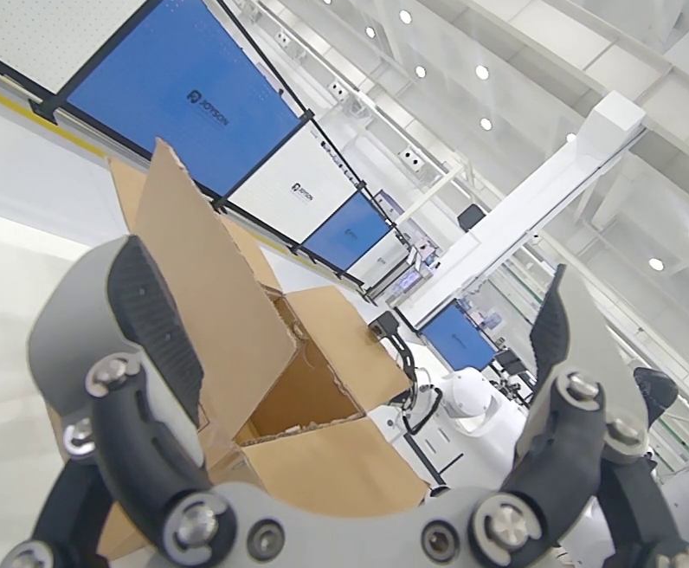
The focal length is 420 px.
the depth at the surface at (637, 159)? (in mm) Close to 5095 millimeters.
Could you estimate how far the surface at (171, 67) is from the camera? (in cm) Roughly 244.7 centimeters.
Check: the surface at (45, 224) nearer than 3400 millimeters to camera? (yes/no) Yes
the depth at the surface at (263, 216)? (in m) Depth: 4.075 meters.
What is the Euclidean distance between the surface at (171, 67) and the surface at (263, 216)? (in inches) Best guess: 70.2 inches.
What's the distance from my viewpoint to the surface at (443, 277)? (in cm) It's about 579.4 centimeters away.
